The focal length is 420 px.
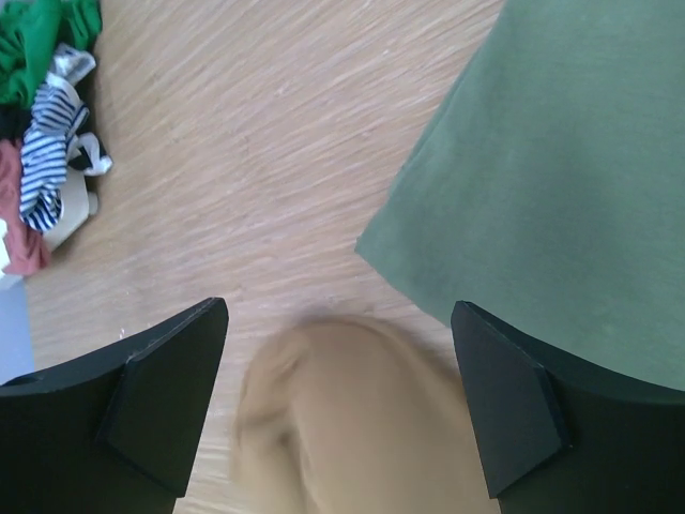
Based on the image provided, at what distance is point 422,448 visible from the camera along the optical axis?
0.285m

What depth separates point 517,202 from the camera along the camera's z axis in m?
0.210

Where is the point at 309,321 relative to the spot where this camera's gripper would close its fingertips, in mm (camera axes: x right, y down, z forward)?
(-25, 35, 192)

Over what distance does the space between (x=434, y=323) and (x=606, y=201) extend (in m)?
0.128

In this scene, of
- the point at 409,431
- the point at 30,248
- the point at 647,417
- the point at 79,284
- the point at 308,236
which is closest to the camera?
the point at 647,417

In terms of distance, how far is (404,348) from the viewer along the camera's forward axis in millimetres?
291

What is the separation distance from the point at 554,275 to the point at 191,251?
350 mm

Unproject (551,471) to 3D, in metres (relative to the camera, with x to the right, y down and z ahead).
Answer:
(0.039, 0.040, 0.078)

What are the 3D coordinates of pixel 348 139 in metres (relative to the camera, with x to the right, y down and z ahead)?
(0.003, -0.087, 0.312)

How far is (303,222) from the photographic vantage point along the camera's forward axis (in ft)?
1.120

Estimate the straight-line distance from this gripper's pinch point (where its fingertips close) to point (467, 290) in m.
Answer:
0.101

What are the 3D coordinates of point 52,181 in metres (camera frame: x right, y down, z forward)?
(-0.335, -0.086, 0.477)

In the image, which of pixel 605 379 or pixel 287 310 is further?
pixel 287 310

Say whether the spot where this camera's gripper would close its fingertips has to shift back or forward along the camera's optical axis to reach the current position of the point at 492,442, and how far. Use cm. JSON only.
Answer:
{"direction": "back", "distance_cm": 4.1}

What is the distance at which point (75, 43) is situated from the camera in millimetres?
522

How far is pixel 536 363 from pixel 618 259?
0.420 feet

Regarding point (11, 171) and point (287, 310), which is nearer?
point (287, 310)

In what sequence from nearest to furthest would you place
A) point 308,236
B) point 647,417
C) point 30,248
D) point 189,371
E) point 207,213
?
point 647,417 → point 189,371 → point 308,236 → point 207,213 → point 30,248

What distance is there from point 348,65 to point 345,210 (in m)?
0.107

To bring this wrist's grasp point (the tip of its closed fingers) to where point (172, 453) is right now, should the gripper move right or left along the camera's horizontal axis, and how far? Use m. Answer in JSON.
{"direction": "left", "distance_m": 0.040}

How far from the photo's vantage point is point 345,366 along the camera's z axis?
1.031ft

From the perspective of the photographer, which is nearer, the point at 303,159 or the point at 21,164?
the point at 303,159

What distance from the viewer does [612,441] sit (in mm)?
60

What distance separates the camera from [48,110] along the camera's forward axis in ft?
1.589

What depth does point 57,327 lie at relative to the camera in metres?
0.650

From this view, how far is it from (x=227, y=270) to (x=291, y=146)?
0.447 ft

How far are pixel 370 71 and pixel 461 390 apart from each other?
8.96 inches
